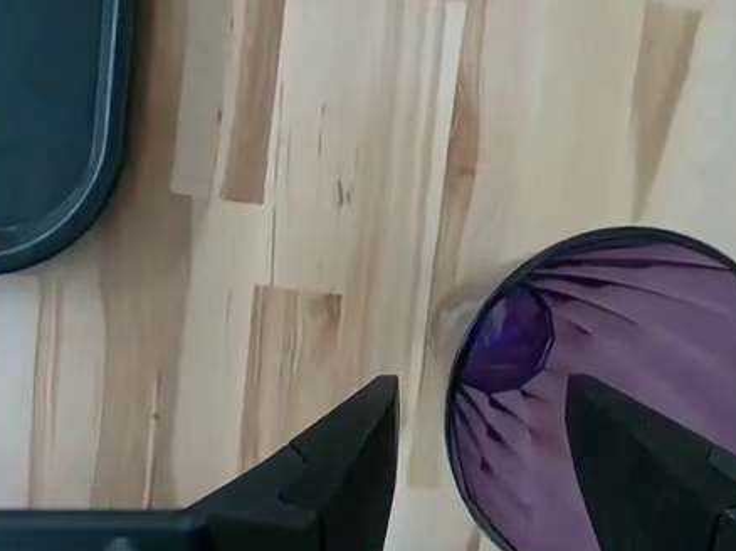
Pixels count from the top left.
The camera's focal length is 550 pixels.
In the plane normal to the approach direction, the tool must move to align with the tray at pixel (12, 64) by 214mm to the left and 76mm up.
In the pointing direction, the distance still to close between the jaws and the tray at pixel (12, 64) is 183mm.
